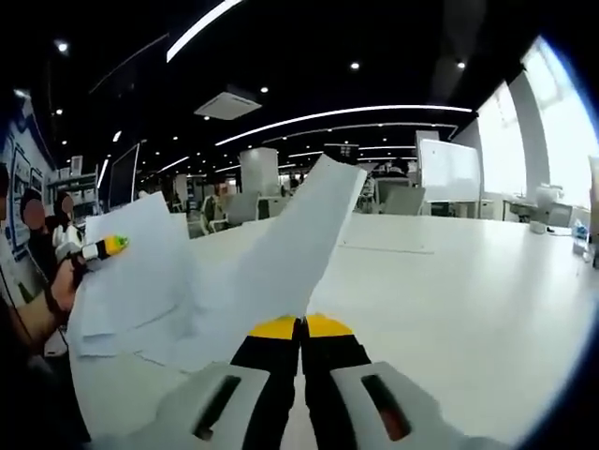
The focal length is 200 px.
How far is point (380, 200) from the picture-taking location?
2149mm

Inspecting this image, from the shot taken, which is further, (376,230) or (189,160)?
(189,160)

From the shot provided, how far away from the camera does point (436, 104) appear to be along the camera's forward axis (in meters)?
2.852

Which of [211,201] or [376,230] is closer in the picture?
[376,230]

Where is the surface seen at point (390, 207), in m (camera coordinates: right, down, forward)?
(0.622, -0.136, 1.245)

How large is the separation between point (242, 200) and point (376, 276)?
2.452 meters

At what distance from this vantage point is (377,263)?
363 mm

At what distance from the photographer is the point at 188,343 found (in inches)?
6.39

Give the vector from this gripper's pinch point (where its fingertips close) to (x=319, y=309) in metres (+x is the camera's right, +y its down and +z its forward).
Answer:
(0.014, 0.049, 0.107)

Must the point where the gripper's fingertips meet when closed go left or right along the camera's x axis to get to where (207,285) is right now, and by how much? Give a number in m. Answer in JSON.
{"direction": "left", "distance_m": 0.167}

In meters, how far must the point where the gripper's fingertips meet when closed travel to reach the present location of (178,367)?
0.151

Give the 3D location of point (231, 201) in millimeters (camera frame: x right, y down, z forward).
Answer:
(-965, -372, 2648)

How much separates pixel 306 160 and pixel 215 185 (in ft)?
8.716

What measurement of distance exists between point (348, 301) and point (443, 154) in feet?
6.405

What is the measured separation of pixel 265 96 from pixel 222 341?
4.041 meters

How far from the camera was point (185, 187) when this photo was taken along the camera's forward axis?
4.893 metres

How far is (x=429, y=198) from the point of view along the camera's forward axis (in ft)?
5.034

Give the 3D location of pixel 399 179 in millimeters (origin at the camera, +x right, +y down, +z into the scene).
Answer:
(1118, -540, 1974)

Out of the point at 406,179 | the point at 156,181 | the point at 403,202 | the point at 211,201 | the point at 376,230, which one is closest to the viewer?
the point at 376,230

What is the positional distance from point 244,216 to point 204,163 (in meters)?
3.507

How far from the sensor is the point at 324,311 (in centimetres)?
23.0

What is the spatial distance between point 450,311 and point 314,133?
5826 millimetres

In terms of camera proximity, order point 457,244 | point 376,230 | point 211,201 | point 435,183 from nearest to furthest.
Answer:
point 457,244, point 376,230, point 435,183, point 211,201

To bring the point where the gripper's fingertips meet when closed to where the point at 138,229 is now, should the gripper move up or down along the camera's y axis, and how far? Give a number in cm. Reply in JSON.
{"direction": "up", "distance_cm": 5.2}

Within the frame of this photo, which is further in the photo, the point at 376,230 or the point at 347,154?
the point at 347,154

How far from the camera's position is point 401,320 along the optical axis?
7.48 inches

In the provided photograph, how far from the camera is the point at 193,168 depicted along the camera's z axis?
4.813 metres
